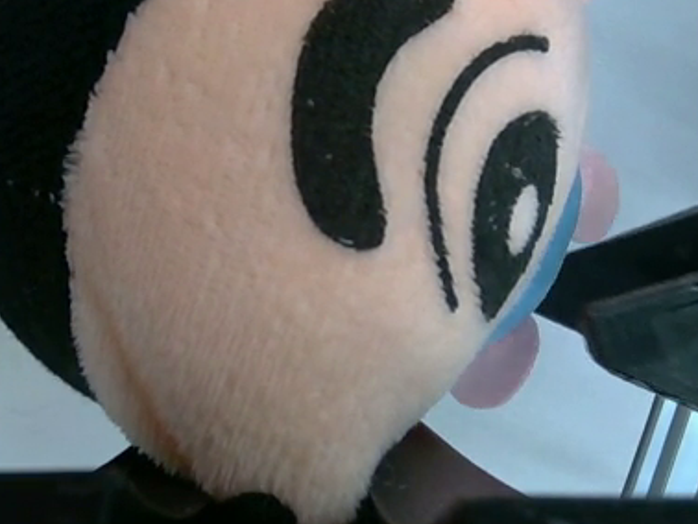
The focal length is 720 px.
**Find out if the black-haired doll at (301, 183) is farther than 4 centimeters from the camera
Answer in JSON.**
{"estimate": true}

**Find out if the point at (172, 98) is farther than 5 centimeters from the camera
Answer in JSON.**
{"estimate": true}

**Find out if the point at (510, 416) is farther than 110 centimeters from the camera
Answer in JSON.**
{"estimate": false}

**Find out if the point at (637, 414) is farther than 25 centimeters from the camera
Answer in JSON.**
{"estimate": true}

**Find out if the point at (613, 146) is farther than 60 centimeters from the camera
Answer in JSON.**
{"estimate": false}

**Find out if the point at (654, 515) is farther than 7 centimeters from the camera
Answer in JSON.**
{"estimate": false}

